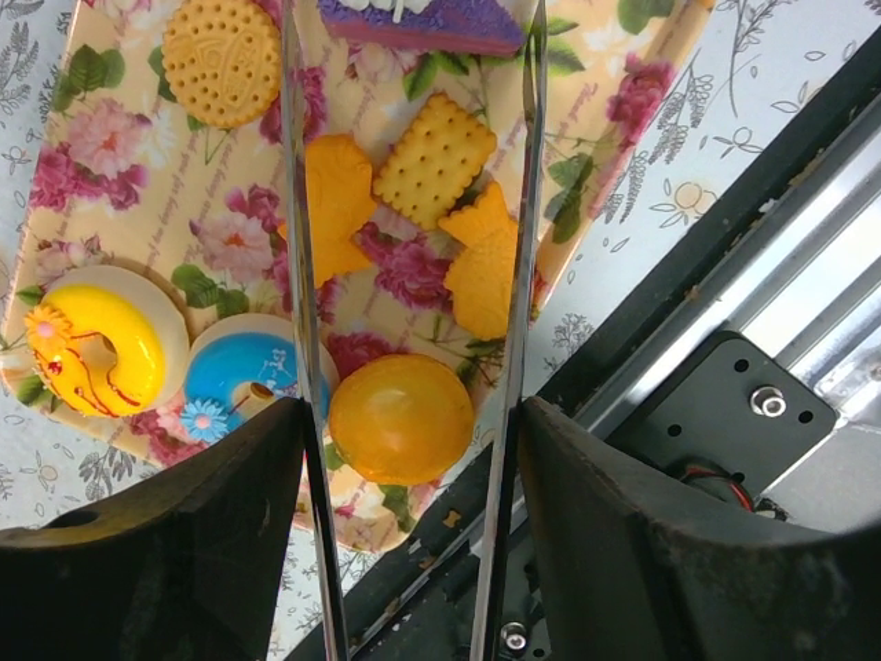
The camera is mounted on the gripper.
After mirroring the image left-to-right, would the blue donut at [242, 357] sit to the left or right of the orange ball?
right
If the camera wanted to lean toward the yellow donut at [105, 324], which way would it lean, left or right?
left
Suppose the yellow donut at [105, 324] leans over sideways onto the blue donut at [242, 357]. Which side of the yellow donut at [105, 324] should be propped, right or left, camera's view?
right
